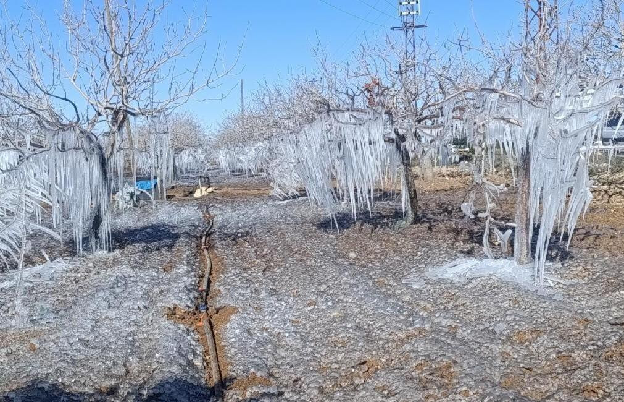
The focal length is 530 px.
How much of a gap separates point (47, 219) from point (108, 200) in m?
5.64

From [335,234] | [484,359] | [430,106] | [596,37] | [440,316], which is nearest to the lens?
[484,359]

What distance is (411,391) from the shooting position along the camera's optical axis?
4148mm

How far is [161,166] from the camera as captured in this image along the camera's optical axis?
11219 mm

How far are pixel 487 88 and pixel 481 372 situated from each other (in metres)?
2.97

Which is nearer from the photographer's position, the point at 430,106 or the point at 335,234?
the point at 430,106

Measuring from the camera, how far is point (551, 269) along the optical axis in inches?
243

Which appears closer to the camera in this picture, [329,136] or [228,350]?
[228,350]

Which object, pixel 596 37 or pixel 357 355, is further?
pixel 596 37

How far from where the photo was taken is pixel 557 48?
780 centimetres

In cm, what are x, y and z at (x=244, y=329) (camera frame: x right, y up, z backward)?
(-75, -143, -587)

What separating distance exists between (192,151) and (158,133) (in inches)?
1161

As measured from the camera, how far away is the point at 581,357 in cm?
423

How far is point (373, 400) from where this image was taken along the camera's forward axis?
13.7 feet

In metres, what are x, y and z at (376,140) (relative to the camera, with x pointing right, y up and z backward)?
(0.94, 0.87, -7.63)

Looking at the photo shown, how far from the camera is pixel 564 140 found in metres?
5.16

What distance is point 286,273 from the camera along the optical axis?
7.80 m

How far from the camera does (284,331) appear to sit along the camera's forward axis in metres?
5.76

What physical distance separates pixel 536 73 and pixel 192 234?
25.4 ft

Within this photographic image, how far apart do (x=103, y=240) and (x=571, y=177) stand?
278 inches

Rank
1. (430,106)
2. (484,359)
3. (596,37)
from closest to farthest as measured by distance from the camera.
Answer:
1. (484,359)
2. (430,106)
3. (596,37)

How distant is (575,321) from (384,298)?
6.69ft

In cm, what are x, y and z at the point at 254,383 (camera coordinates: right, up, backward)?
(-52, -164, -475)
